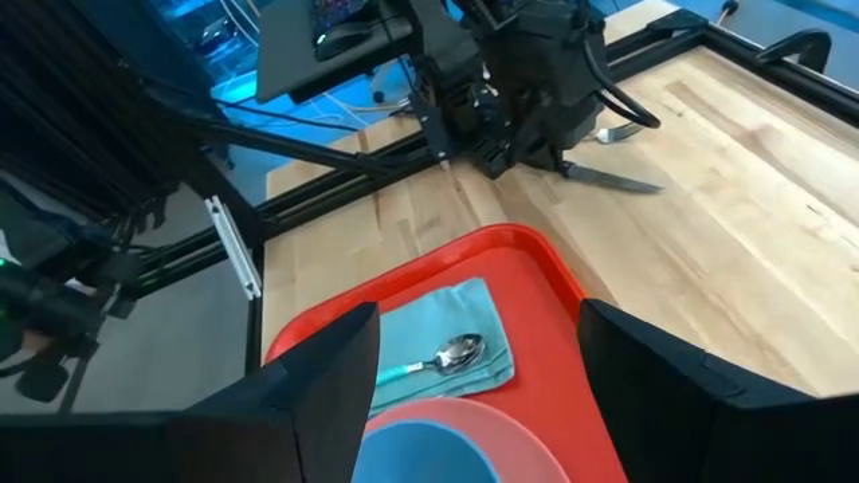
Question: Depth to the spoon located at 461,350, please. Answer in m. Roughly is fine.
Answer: About 0.44 m.

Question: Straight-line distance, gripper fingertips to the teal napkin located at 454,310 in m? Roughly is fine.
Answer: About 0.37 m.

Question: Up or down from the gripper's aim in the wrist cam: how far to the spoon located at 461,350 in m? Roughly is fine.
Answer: Down: 0.20 m.

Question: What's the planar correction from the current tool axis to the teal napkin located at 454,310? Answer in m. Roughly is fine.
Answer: Right: 0.01 m; down: 0.18 m.

